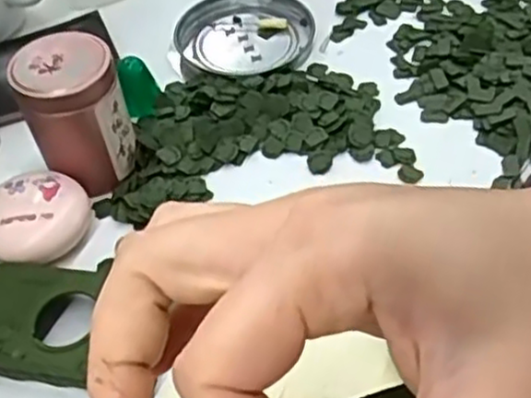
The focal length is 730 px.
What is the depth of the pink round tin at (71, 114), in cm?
33.9
